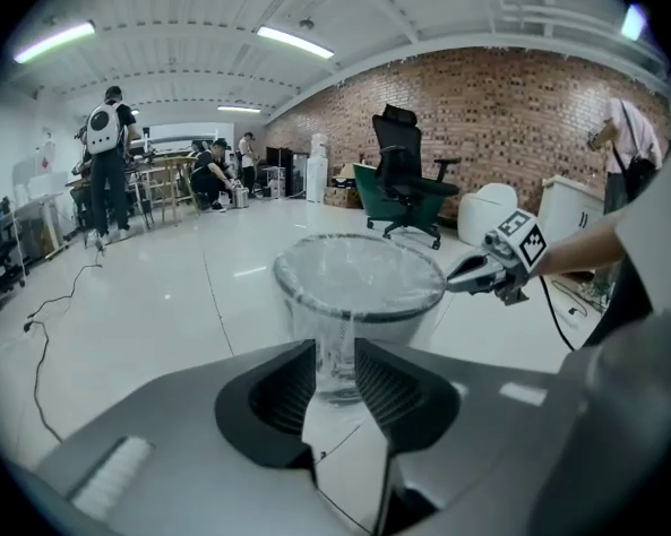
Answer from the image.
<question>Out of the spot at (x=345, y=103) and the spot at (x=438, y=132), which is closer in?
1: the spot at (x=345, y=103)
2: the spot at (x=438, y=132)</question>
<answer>2</answer>
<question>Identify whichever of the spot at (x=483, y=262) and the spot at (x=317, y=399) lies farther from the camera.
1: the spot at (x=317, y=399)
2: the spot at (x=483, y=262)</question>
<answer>1</answer>
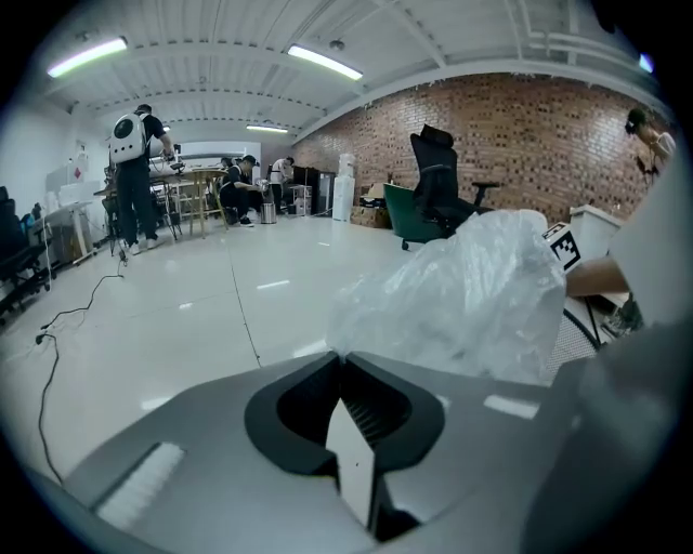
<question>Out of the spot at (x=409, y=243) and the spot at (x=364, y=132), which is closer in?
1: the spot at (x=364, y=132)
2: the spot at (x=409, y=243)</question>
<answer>2</answer>
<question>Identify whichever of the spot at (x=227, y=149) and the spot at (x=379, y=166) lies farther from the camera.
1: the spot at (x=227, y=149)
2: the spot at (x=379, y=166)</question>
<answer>1</answer>
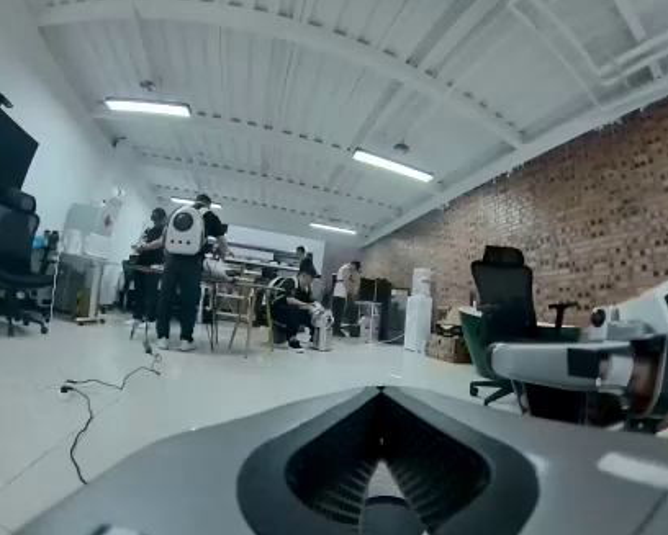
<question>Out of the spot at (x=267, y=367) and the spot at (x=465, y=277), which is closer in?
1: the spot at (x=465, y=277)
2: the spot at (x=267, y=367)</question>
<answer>2</answer>
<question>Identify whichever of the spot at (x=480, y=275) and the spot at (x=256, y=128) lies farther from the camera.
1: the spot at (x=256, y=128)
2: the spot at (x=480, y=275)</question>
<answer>1</answer>
